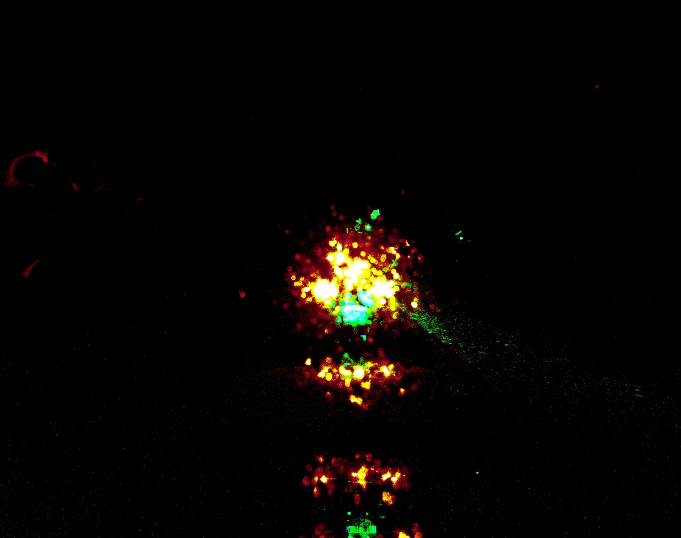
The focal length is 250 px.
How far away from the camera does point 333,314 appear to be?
578cm

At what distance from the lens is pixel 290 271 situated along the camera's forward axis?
51.9 meters

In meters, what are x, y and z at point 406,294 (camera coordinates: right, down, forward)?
(2.94, 1.27, 12.20)

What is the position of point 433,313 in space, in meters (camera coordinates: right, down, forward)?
(2.56, 1.31, 7.41)

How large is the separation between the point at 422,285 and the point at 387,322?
292 inches

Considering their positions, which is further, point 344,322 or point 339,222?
point 339,222

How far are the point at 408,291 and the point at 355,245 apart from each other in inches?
1475

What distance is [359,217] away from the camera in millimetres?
52663

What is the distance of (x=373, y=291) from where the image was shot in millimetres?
5879

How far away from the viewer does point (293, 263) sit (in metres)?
51.9

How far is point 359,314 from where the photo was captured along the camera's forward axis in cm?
573

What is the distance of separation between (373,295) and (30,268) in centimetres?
1398

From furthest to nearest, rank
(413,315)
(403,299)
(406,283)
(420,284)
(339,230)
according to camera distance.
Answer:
(339,230) → (406,283) → (420,284) → (403,299) → (413,315)

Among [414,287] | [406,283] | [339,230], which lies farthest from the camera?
[339,230]

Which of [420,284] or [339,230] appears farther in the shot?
[339,230]

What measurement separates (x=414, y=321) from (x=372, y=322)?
1.43 metres

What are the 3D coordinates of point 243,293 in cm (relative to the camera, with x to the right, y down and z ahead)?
(-606, 150, 1513)

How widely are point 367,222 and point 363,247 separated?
4858 millimetres

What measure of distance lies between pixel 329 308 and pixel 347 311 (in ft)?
1.42

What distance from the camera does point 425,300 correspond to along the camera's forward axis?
32.2 feet

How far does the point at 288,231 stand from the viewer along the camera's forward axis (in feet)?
233

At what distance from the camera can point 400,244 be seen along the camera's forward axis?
90.0ft

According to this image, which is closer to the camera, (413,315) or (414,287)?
(413,315)
